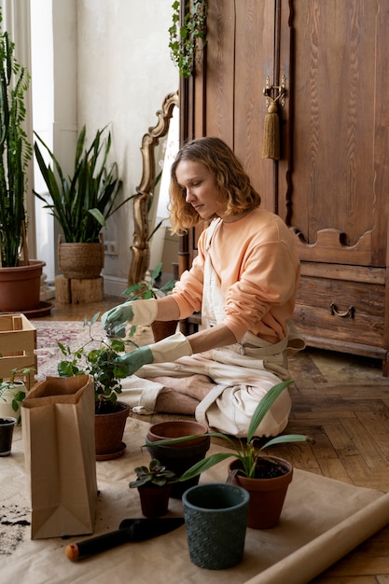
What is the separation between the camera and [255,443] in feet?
7.48

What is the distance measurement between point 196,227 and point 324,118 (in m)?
0.89

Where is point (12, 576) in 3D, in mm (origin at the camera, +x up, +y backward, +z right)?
(-553, -1413, -354)

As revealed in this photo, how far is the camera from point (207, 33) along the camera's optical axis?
11.8 feet

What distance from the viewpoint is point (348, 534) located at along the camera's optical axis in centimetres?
152

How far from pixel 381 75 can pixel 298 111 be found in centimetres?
44

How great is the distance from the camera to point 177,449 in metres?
1.70

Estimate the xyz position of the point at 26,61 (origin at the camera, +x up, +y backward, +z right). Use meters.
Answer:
(1.61, -5.05, -1.17)

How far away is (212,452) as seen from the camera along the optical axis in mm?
2074

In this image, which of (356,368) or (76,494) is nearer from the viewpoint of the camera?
(76,494)

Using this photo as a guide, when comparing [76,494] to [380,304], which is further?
[380,304]

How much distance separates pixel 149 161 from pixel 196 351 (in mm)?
2993

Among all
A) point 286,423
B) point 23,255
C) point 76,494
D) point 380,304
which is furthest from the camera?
point 23,255

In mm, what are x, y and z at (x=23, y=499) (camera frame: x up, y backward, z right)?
(-504, -1762, -415)

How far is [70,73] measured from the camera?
18.3ft

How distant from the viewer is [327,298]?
3293 mm

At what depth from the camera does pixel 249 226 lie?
243 centimetres

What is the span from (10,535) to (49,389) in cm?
32

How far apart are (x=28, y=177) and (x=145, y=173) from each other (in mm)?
827

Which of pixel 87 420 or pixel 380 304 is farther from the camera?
pixel 380 304

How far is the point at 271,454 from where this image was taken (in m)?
2.15

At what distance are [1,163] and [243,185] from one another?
253 centimetres

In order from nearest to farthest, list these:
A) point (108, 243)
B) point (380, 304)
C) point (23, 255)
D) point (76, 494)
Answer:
point (76, 494) < point (380, 304) < point (23, 255) < point (108, 243)
